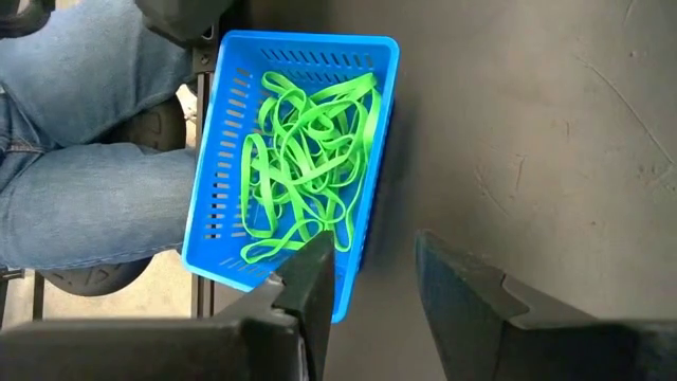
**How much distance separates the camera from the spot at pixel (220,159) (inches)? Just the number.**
9.0

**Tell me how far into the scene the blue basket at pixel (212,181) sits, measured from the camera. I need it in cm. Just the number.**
22.6

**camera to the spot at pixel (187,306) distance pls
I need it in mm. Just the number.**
1271

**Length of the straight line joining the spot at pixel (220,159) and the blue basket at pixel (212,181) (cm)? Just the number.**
1.6

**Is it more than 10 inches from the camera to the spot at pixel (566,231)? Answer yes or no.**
no

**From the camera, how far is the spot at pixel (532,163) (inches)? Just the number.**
8.0

